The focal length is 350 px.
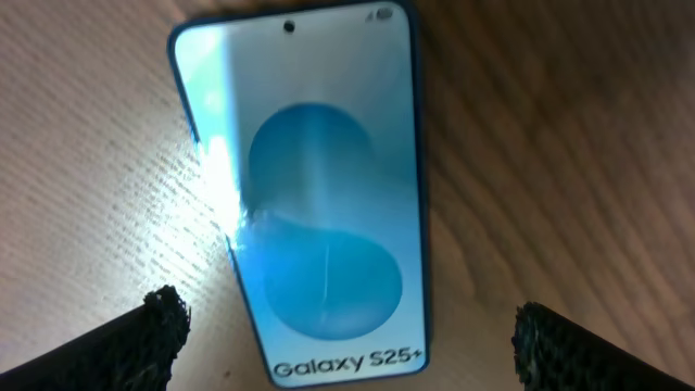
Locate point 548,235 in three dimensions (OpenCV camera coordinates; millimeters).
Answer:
(86, 17, 151)

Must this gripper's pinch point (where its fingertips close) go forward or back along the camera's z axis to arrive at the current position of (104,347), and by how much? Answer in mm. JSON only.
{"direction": "back", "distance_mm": 24}

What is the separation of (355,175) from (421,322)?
7.6 centimetres

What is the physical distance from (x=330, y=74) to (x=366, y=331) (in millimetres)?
109

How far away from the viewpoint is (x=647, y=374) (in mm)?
61

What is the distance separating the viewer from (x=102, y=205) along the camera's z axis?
131 millimetres

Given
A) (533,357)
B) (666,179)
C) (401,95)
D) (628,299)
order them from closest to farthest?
1. (533,357)
2. (401,95)
3. (666,179)
4. (628,299)

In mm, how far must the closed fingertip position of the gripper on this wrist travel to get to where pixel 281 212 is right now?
50

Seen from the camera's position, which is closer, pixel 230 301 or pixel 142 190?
pixel 142 190

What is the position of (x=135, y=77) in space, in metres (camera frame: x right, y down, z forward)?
(-0.070, -0.039, 0.113)

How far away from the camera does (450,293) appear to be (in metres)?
0.160

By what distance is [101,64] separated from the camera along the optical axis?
11.1cm

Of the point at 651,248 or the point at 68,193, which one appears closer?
the point at 68,193

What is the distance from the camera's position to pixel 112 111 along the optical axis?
0.117m

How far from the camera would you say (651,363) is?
18.8 centimetres

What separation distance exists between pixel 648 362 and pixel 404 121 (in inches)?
7.67

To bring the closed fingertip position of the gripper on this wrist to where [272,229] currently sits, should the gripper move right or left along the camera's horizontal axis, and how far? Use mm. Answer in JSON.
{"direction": "left", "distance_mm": 28}

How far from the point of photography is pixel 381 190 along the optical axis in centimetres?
12.9

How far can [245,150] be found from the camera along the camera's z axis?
0.393 ft

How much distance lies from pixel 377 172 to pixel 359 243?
30mm

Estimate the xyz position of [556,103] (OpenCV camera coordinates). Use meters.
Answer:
(0.076, -0.034, 0.128)

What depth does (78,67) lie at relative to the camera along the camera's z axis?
11.1cm

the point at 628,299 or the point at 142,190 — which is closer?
the point at 142,190

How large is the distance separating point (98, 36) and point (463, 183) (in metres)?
0.133

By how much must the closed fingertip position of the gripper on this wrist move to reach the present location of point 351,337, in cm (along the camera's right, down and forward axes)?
(0.1, 2.9, 6.2)

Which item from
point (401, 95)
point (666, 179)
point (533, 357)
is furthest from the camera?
point (666, 179)

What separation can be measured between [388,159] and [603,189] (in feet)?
0.306
